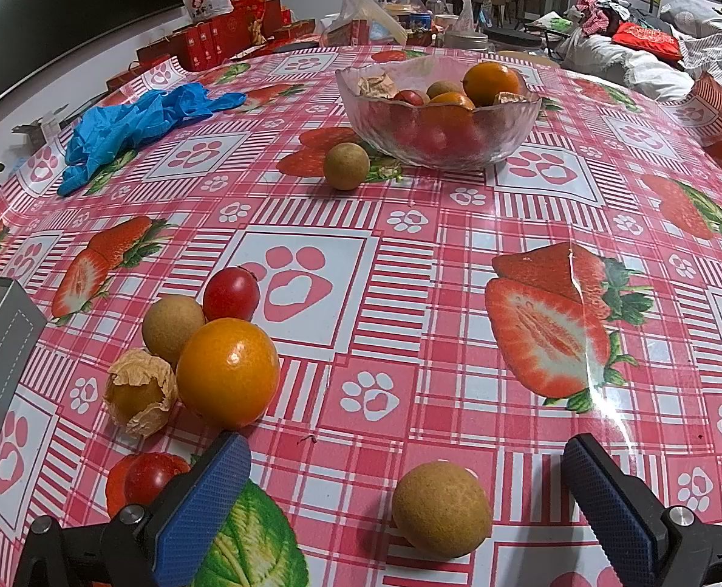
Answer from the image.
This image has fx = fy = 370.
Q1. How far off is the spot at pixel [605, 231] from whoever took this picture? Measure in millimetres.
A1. That's 171 mm.

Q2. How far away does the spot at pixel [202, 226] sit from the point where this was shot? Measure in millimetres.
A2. About 197 mm from the camera.

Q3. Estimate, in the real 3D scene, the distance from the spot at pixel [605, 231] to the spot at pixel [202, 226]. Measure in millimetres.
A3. Approximately 223 mm.

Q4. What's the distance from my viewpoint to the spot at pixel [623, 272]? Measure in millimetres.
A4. Roughly 150 mm.

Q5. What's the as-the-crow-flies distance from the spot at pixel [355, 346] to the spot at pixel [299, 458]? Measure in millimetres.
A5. 46 mm

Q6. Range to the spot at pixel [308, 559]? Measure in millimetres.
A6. The camera is 89 mm from the spot at pixel [308, 559].

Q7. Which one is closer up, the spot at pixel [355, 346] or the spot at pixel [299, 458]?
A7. The closer one is the spot at pixel [299, 458].

